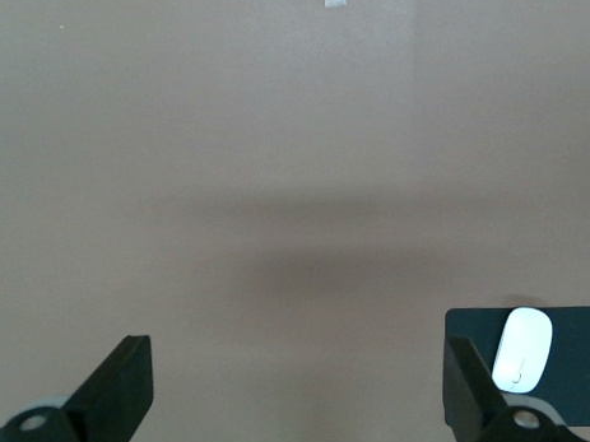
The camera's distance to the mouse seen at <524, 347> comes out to 59.6 cm.
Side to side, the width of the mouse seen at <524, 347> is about 5.8 cm.
